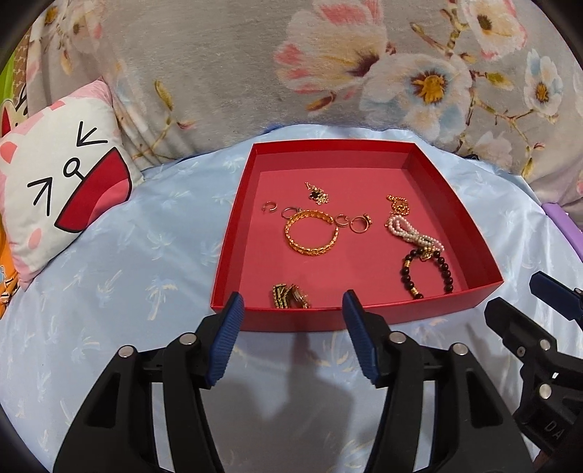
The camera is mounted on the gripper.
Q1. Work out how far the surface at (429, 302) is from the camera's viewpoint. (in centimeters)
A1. 13.5 centimeters

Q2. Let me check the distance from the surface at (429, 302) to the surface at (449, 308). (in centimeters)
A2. 4.0 centimeters

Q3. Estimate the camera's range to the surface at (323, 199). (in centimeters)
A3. 27.0 centimeters

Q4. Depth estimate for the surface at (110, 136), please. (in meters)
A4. 0.303 meters

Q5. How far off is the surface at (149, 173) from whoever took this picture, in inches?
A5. 15.7 inches

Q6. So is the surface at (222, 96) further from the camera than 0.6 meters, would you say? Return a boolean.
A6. False

